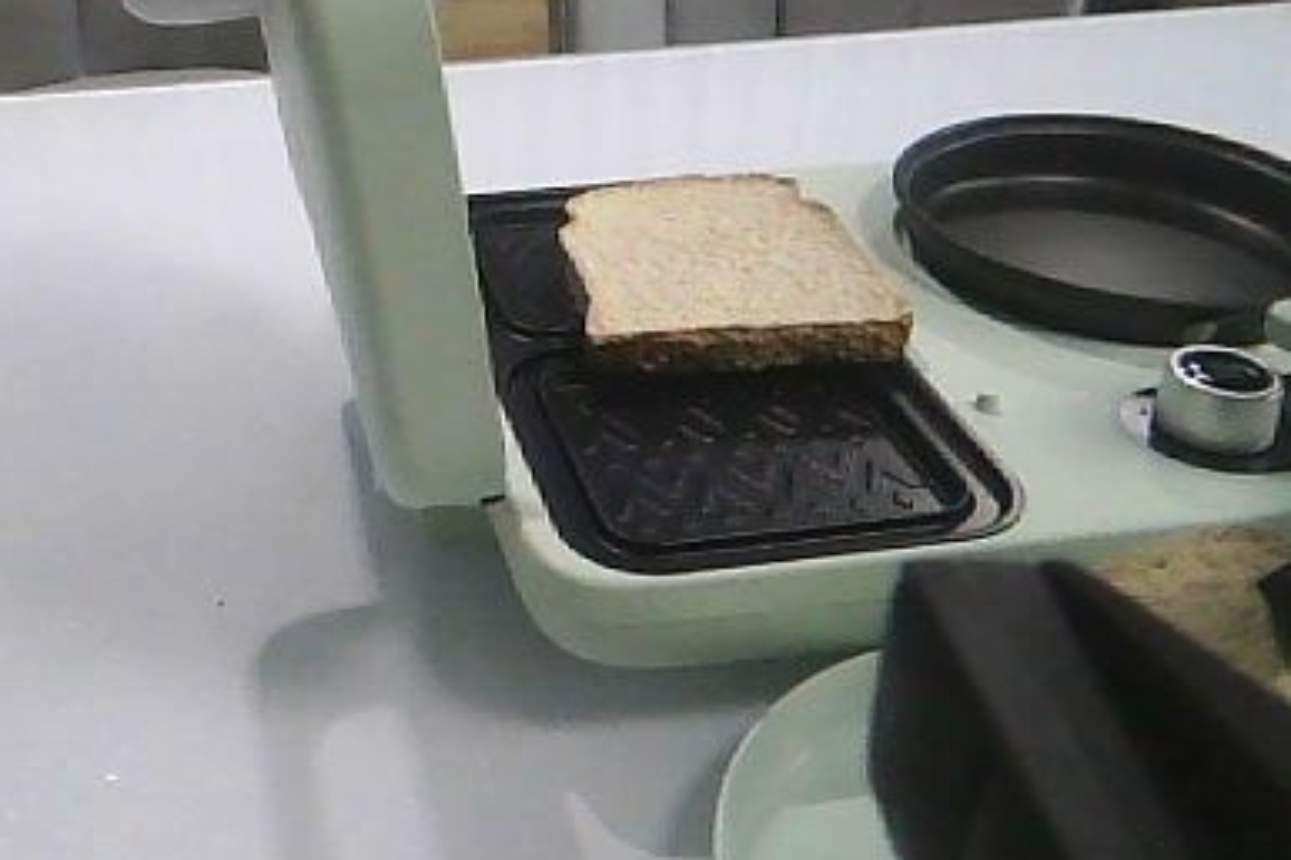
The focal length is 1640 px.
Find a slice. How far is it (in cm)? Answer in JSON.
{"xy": [707, 272], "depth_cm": 57.1}
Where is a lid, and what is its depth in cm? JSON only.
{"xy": [352, 28], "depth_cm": 35.5}
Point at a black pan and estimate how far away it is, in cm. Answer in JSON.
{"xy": [1071, 222], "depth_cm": 64.4}
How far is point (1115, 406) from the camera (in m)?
0.513
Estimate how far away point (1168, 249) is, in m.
0.622
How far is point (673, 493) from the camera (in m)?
0.479
